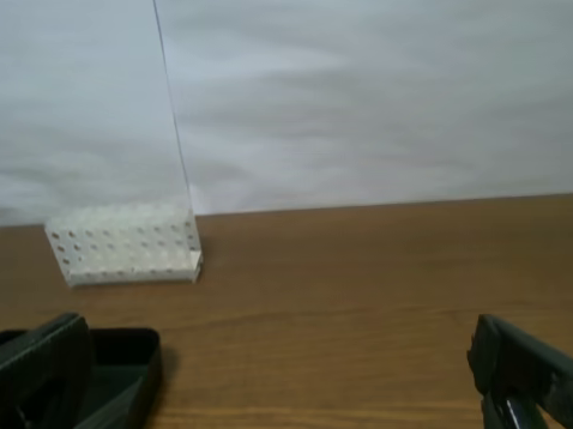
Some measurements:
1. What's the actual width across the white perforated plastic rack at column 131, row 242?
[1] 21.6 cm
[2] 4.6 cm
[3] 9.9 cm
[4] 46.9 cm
[3]
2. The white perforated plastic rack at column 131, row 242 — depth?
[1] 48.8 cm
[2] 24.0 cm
[1]
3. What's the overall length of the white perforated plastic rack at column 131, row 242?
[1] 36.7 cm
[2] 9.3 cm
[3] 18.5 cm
[3]
